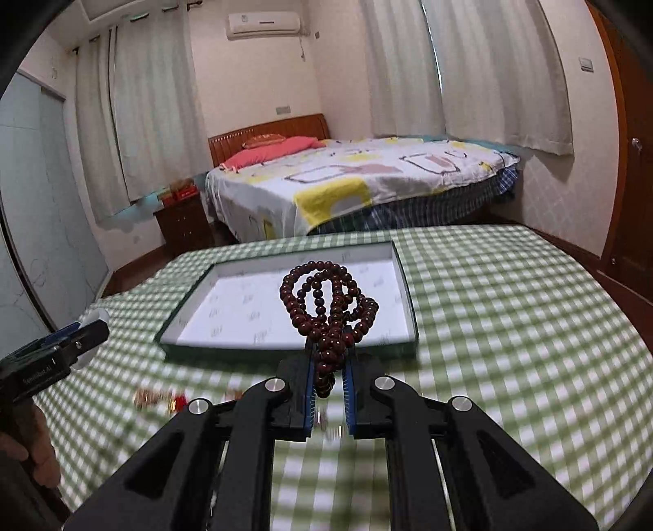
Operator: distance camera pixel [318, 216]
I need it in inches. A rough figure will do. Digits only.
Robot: 24
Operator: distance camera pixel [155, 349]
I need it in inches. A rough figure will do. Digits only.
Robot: 12
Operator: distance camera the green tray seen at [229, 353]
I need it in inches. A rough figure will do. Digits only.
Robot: 10
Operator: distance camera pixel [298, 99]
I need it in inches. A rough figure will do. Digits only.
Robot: 94
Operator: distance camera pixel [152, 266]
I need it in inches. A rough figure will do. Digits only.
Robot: 78
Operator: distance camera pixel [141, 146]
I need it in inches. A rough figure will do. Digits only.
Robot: 64
